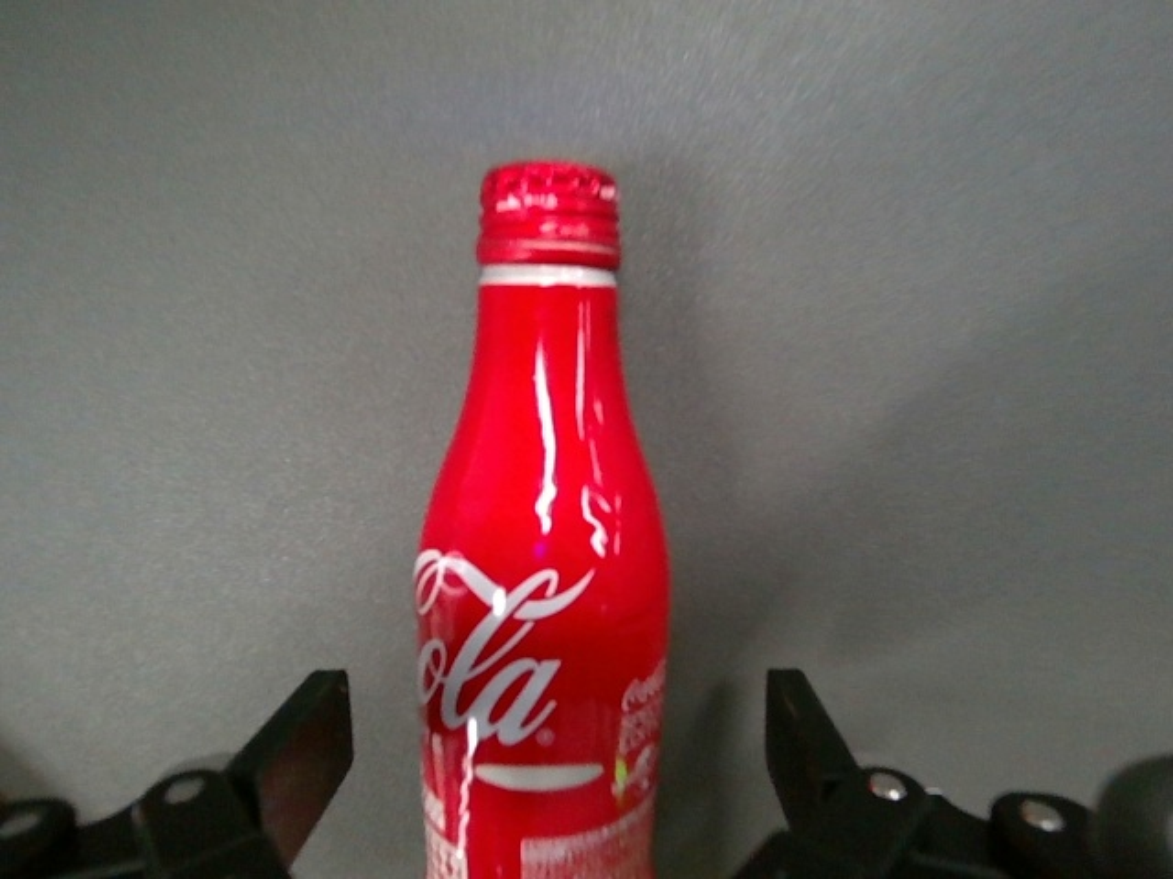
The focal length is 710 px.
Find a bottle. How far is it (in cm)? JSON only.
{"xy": [543, 557], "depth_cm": 11.8}
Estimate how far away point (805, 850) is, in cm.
7.5
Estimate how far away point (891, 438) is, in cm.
16.3
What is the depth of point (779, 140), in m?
0.158
